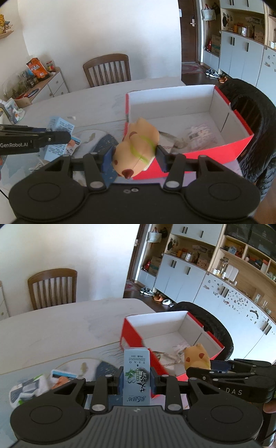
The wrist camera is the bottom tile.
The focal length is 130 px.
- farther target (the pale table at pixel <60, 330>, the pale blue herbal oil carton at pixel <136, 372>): the pale table
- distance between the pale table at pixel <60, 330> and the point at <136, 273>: 115.8 inches
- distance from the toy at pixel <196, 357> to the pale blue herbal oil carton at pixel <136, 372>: 4.8 inches
